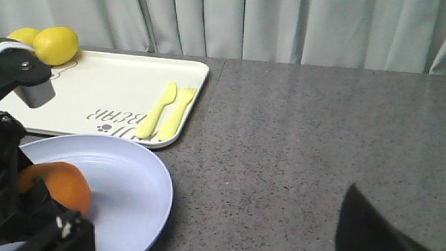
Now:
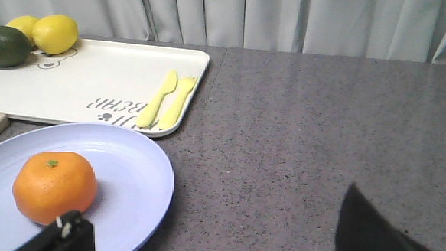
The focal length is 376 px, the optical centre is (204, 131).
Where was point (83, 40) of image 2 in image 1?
[83, 52]
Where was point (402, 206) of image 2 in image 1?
[401, 217]
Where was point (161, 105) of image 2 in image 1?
[160, 117]
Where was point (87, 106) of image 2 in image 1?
[87, 117]
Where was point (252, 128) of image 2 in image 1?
[250, 139]
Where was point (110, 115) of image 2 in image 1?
[110, 127]
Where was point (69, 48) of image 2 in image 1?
[70, 60]
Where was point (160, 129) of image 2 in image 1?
[159, 140]
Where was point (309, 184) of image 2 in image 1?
[308, 195]
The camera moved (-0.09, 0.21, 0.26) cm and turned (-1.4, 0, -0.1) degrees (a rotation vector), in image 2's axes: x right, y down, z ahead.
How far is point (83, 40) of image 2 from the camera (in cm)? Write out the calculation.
In image 1: (83, 52)
Lens distortion: small
Without the rotation = (83, 52) rotated by (1.4, 0, 0.1) degrees = (82, 42)
Disparity in y = 42 - 40 = 2 px, too small to triangulate
Depth ≈ 71.6 cm
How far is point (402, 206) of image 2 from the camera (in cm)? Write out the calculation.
In image 1: (401, 217)
Lens distortion: small
Without the rotation = (401, 217) rotated by (1.4, 0, 0.1) degrees = (400, 208)
Disparity in x = 400 - 402 = -2 px, too small to triangulate
Depth ≈ 39.4 cm
